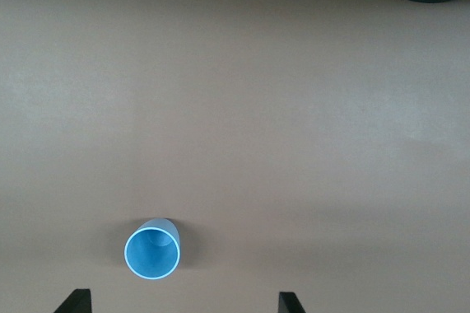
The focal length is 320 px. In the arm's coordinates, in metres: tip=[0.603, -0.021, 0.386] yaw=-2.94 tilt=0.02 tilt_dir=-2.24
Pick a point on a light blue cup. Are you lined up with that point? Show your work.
Light blue cup: pixel (152, 252)
Spot straight below the gripper: (196, 193)
Error right in the image ≈ -0.075 m
Error up in the image ≈ -0.097 m
Image right, in the arm's axes = (cos(yaw), sin(yaw)) = (cos(-2.94), sin(-2.94)) = (-0.980, -0.200)
Image up, in the arm's axes = (-sin(yaw), cos(yaw)) = (0.200, -0.980)
Move = error right * image right + error up * image up = -0.075 * (-0.980, -0.200) + (-0.097) * (0.200, -0.980) = (0.054, 0.110) m
Target = tip + move = (0.603, -0.021) + (0.054, 0.110) = (0.657, 0.089) m
Distance to move = sqrt(0.054^2 + 0.110^2) = 0.123 m
Lined up (within 0.02 m)? 0.123 >= 0.02, so no
